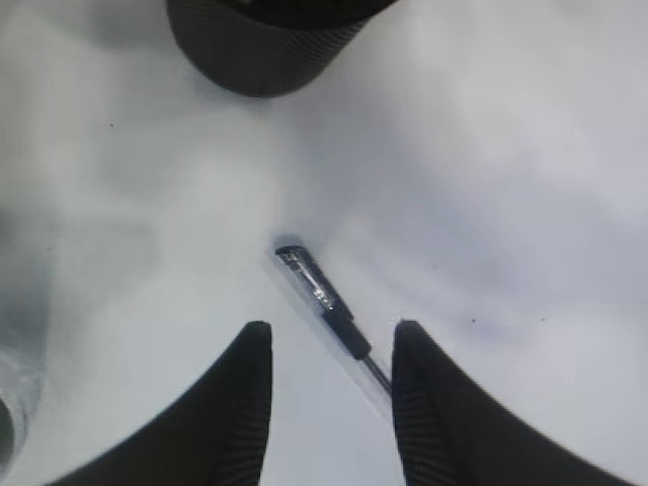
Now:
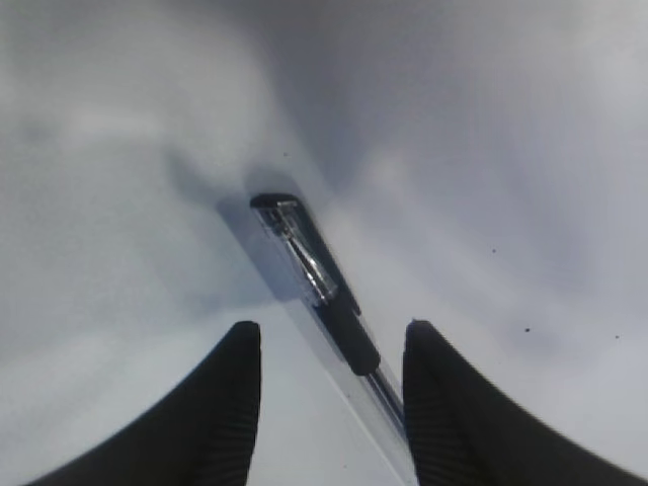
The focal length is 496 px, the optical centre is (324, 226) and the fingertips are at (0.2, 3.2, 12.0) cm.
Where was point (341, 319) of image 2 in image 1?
[340, 322]
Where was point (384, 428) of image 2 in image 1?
[377, 395]
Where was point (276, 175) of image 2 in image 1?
[291, 236]
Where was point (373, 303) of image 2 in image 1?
[360, 311]
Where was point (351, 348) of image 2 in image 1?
[349, 339]
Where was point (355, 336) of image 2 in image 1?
[351, 331]
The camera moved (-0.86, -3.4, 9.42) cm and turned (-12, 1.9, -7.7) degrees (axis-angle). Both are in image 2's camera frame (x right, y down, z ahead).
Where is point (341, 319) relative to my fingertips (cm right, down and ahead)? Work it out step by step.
Match in image 1: (340, 322)
Lens distortion: small
With the camera's turn undone = (340, 322) rotated by (12, -1.9, 7.7) degrees = (318, 217)
Disparity in y = 217 - 319 = -102 px
Pixels from centre = 217 - 226 = -9 px
Depth = (focal length * move down - pixels from centre * move ahead) / disparity = (496 * (-3.4) - (-9) * 9.42) / (-102) = (-1686.4 - (-84.78)) / (-102) = -1601.62 / (-102) = 15.7 cm
Right of the camera = (x - centre x) * depth / focal length = (341 - 324) * 15.7 / 496 = 0.5 cm
Down from the camera = (y - centre y) * depth / focal length = (319 - 226) * 15.7 / 496 = 2.9 cm
Offset = (right, down, depth) - fingertips = (0.5, 2.9, 15.7) - (0.2, 3.2, 12.0) = (0.3, -0.3, 3.7) cm
Between the fingers? no
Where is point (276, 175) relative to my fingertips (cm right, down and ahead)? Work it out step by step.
Match in image 1: (291, 236)
Lens distortion: small
With the camera's turn undone = (291, 236) rotated by (12, -1.9, 7.7) degrees = (280, 125)
Disparity in y = 125 - 175 = -50 px
Pixels from centre = 125 - 226 = -101 px
Depth = (focal length * move down - pixels from centre * move ahead) / disparity = (496 * (-3.4) - (-101) * 9.42) / (-50) = (-1686.4 - (-951.42)) / (-50) = -734.98 / (-50) = 14.7 cm
Right of the camera = (x - centre x) * depth / focal length = (276 - 324) * 14.7 / 496 = -1.4 cm
Down from the camera = (y - centre y) * depth / focal length = (175 - 226) * 14.7 / 496 = -1.5 cm
Offset = (right, down, depth) - fingertips = (-1.4, -1.5, 14.7) - (0.2, 3.2, 12.0) = (-1.6, -4.7, 2.7) cm
Between the fingers? no
